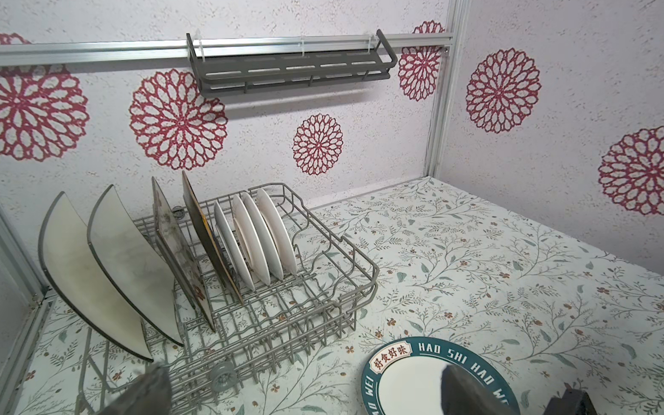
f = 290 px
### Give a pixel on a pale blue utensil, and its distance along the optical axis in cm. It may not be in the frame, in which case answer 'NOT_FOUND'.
NOT_FOUND

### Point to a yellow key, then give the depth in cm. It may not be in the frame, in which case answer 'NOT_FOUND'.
NOT_FOUND

